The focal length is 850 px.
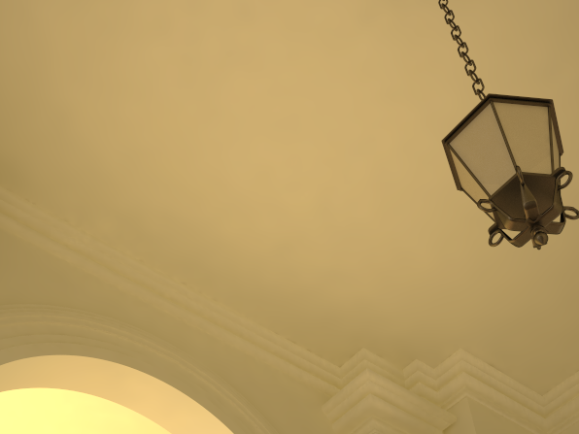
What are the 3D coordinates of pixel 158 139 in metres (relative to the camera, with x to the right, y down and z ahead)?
(-0.86, -0.50, 5.70)

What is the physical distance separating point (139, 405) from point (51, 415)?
2.05 m

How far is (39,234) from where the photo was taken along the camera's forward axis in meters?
5.89

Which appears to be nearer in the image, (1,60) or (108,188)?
(1,60)

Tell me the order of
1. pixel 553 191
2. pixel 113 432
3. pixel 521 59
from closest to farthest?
pixel 553 191, pixel 521 59, pixel 113 432

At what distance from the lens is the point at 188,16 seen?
5.24 m

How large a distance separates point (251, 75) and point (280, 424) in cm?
253

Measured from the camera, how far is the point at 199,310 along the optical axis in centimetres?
645

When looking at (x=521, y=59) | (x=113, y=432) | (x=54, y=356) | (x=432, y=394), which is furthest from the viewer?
(x=113, y=432)

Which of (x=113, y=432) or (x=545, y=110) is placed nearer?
(x=545, y=110)

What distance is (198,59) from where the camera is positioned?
5.40 metres

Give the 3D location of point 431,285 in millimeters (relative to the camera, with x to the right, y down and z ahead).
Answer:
(1080, 530, 6555)

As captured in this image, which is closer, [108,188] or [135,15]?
[135,15]

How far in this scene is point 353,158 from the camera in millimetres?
5864

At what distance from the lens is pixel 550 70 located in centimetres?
557

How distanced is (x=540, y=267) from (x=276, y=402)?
7.27ft

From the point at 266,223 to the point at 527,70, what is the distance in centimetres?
196

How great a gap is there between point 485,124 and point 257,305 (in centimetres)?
344

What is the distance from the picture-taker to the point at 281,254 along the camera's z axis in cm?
631

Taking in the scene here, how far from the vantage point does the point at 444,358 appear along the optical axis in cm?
703

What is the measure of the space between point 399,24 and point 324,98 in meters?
0.63

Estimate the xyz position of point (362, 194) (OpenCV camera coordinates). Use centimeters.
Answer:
(50, -14, 604)

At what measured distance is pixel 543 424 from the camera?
7.24 meters
